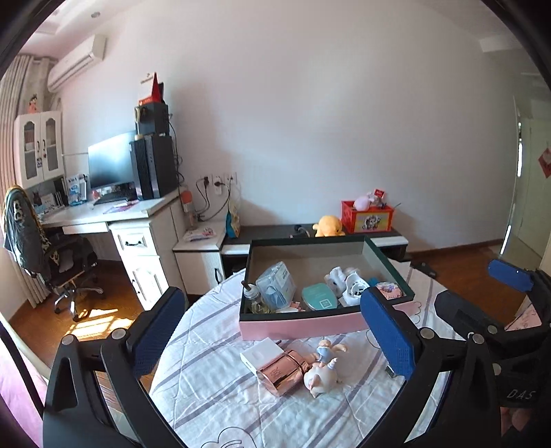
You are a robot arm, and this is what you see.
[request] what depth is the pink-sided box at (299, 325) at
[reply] 282mm.
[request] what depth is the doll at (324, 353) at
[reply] 231mm.
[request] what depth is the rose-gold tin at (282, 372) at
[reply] 205mm.
